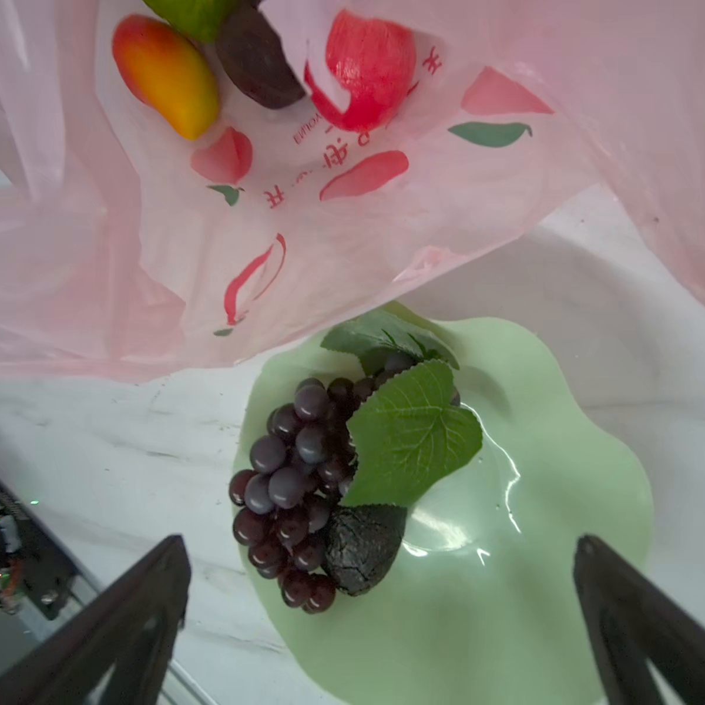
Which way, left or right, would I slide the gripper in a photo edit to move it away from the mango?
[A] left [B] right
B
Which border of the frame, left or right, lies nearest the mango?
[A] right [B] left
B
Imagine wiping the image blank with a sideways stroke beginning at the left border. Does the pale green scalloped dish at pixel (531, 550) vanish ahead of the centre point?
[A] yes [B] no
B
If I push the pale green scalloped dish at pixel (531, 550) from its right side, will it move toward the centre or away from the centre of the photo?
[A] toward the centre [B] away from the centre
A
